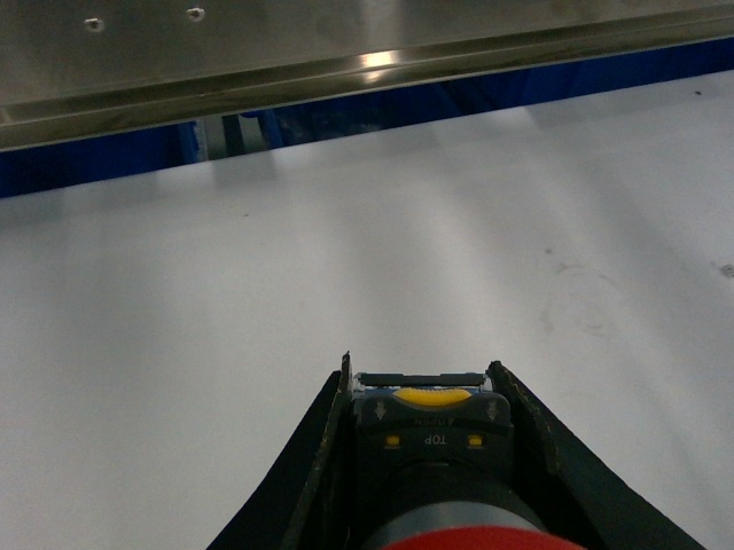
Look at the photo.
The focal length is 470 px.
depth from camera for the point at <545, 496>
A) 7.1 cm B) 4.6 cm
A
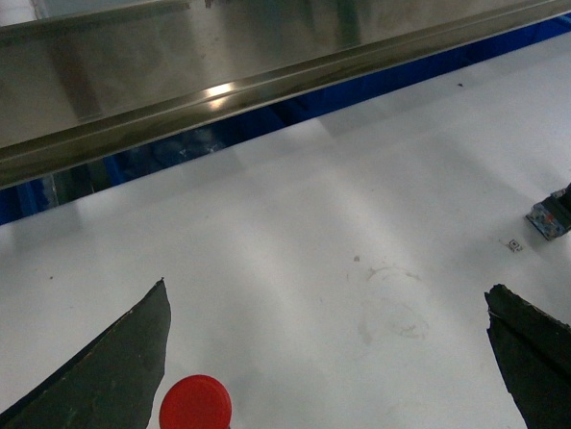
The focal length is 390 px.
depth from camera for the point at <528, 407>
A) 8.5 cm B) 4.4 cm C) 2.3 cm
A
